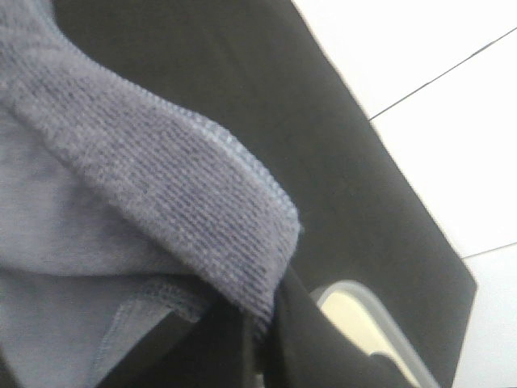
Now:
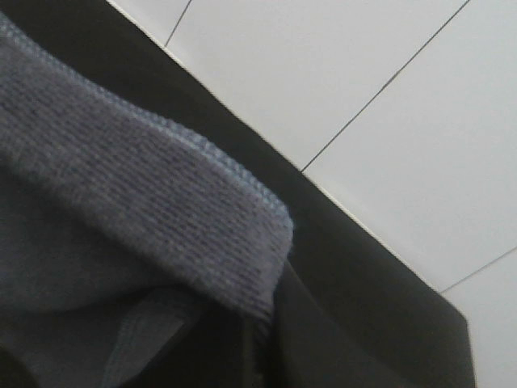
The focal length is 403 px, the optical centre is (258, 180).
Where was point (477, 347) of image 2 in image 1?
[479, 310]
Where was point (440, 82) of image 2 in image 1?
out of view
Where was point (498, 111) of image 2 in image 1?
out of view
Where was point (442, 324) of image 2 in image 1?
[454, 280]
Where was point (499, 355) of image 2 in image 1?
[497, 323]
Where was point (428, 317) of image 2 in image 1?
[443, 270]
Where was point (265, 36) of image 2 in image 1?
out of view
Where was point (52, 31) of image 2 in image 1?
out of view
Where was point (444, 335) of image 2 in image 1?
[453, 289]
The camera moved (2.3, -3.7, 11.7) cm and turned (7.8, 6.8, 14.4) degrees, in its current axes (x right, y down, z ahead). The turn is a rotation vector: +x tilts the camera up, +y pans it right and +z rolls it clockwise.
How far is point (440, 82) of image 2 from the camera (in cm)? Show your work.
In image 1: out of view, so can't triangulate
Depth ≈ 64.3 cm
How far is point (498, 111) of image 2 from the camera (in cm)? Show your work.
In image 1: out of view, so can't triangulate
Depth ≈ 63.5 cm
